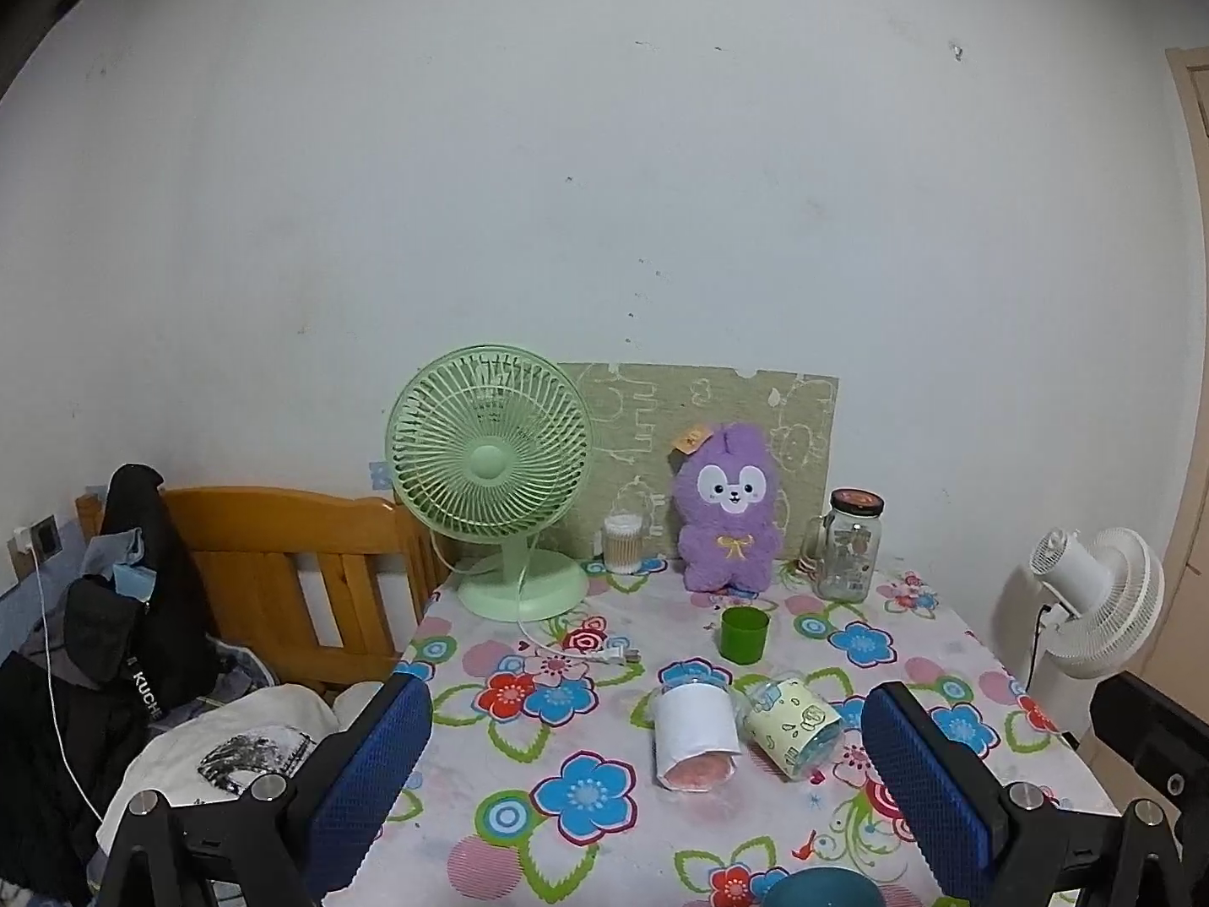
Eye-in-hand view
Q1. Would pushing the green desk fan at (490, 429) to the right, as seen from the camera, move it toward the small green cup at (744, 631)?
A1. yes

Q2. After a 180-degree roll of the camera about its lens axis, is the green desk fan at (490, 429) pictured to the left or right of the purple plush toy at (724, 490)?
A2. right

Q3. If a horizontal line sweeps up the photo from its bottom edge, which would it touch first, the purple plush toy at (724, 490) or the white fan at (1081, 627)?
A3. the white fan

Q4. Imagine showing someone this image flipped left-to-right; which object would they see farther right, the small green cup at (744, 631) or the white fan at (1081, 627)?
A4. the small green cup

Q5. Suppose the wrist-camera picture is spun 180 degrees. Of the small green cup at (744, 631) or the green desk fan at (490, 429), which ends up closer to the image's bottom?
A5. the green desk fan

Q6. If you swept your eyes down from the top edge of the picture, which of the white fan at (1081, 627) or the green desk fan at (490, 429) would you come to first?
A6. the green desk fan

